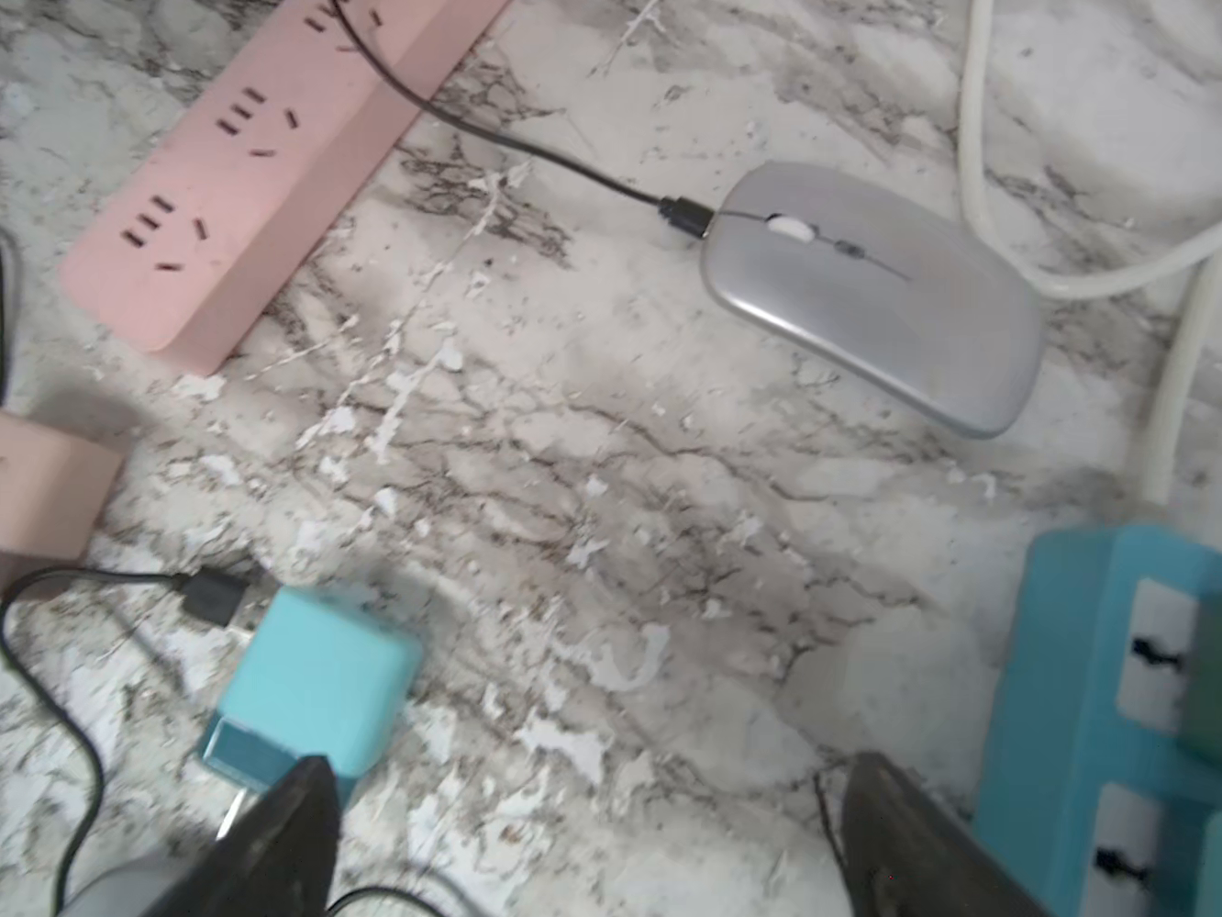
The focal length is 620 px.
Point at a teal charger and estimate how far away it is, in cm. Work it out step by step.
Pixel: (327, 667)
Edges: (237, 667), (388, 742)
Apparent span = √((388 - 237)² + (742 - 667)²) = 169 px
True span ≈ 4.2 cm
Distance = focal length · true span / apparent span = 620 · 4.2 / 169 = 15.4 cm
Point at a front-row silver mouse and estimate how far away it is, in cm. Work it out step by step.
Pixel: (835, 262)
Edges: (723, 203), (1037, 371)
Apparent span = √((1037 - 723)² + (371 - 203)²) = 356 px
True span ≈ 10.7 cm
Distance = focal length · true span / apparent span = 620 · 10.7 / 356 = 18.6 cm
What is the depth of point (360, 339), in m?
0.20
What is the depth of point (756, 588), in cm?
19.0
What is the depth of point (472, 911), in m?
0.17
